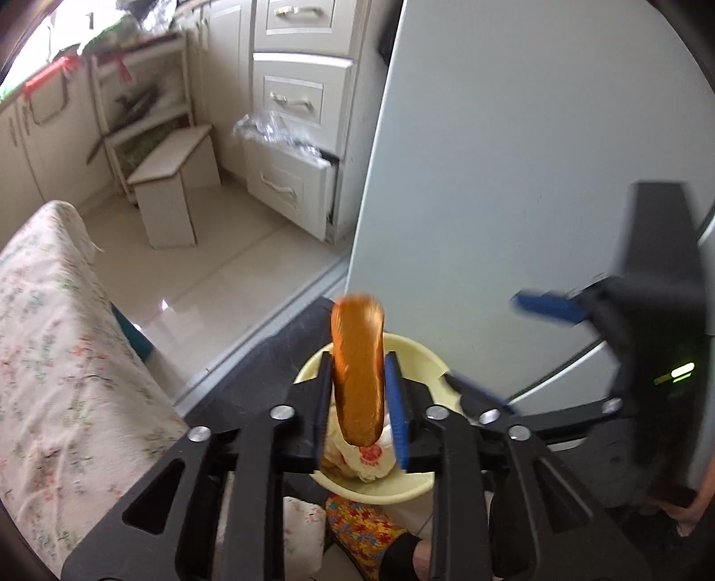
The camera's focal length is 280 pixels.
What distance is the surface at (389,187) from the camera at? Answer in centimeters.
33.8 centimeters
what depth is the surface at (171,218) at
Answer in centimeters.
64.8 centimeters
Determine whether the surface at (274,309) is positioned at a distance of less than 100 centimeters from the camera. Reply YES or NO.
YES
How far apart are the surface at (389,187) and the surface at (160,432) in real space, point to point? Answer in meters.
0.353 meters
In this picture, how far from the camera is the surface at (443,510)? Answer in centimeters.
4.4 centimeters
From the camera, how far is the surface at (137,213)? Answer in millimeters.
784 millimeters
